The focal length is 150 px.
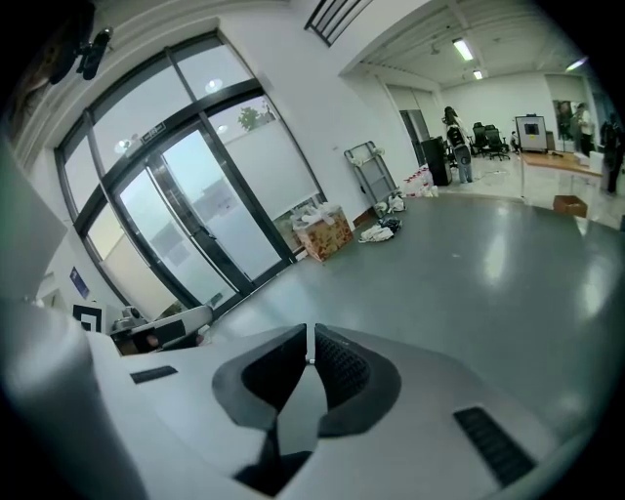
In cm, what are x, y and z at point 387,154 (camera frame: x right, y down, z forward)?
(132.8, -174.5, 215.0)

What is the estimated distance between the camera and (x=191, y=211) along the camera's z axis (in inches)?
60.14

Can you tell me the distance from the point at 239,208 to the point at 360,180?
68.55 inches

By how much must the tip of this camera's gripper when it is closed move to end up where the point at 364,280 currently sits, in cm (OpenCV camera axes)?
(48.5, 19.3, 117.2)

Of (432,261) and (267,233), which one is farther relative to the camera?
(267,233)

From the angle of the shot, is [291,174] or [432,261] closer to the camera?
[432,261]

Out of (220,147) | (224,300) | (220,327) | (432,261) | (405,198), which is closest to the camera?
(432,261)

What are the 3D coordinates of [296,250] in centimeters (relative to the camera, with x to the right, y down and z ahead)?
(-23.8, -4.7, 224.8)

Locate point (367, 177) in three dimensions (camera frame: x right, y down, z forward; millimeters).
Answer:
(831, -1138, 1976)

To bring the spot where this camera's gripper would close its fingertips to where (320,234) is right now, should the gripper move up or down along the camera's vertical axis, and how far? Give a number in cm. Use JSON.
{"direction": "up", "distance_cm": 28.4}

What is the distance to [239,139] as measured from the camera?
155.0cm

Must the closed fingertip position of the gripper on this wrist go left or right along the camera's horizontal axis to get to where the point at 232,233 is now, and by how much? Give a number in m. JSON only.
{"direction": "left", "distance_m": 1.050}

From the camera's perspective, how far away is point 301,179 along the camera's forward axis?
6.631ft

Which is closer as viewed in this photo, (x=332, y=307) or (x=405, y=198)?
(x=332, y=307)

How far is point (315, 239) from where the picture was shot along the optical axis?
179.2cm

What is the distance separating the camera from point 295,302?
4.925 feet

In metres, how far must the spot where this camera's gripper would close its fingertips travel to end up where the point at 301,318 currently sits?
1.284

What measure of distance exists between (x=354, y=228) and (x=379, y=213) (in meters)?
0.433

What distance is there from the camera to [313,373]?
803 millimetres

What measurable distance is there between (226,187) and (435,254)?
240.8cm

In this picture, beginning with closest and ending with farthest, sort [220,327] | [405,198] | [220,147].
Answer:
1. [220,147]
2. [220,327]
3. [405,198]

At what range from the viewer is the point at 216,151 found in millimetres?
1464

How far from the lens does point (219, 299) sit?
6.275ft

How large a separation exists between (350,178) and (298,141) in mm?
922

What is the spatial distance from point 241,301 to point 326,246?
1.492m

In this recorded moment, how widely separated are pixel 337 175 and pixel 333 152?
326 mm

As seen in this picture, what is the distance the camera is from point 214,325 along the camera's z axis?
184.9 cm
